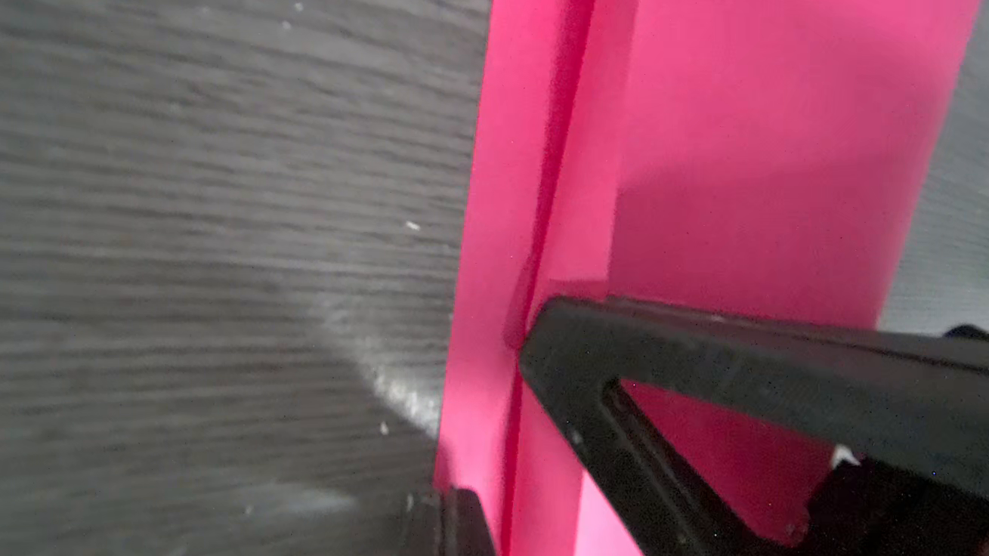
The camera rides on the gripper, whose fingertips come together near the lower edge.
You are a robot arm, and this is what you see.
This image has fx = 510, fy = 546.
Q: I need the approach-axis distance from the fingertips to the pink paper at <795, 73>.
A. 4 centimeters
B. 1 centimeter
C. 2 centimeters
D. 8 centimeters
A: A. 4 centimeters
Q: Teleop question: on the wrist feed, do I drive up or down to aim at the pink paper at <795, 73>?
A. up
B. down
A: A. up
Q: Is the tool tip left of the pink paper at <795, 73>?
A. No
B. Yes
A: B. Yes
